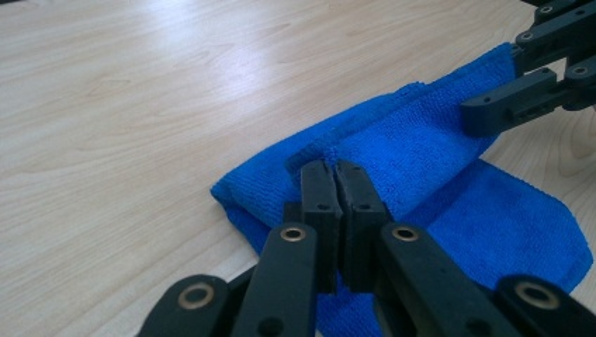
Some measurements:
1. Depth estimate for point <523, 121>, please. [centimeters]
14.2 cm.
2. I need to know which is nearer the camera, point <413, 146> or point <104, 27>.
Point <413, 146>.
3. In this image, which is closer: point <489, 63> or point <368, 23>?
Point <489, 63>.
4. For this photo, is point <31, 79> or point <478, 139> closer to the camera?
Point <478, 139>.
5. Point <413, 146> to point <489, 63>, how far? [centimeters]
6.1 cm.
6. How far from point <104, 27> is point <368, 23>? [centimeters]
27.0 cm.
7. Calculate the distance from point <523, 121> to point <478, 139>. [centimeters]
2.1 cm.
